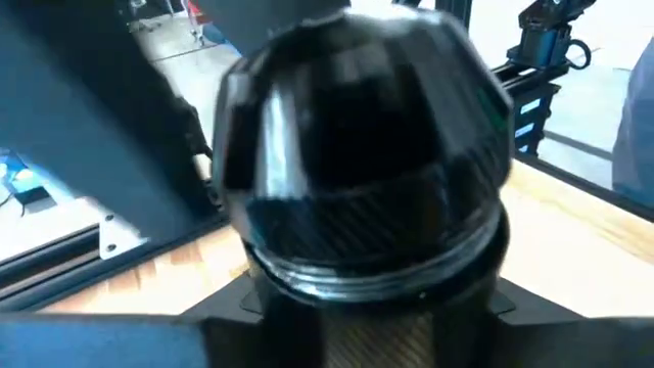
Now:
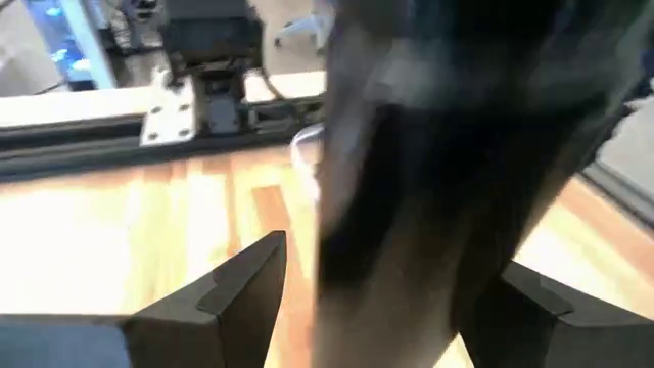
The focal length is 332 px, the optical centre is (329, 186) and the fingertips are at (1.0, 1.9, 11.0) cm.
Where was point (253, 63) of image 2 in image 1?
[195, 147]
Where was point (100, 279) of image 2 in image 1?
out of view
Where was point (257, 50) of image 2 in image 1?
[192, 134]
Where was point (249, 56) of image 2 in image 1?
[189, 142]
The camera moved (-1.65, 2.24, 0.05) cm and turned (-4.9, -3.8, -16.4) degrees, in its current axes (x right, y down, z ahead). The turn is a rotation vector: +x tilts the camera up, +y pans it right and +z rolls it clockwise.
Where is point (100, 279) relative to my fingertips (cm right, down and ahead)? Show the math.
Match in image 1: out of view, so can't triangulate
Estimated depth ≈ 24.2 cm
Right of the camera ≈ -16.9 cm
Down from the camera ≈ 6.9 cm
From the fingertips = (right, down, depth) - fingertips = (-16.9, 6.9, 24.2) - (1.0, 1.9, 11.0) = (-17.9, 5.0, 13.2) cm
Between the fingers? no
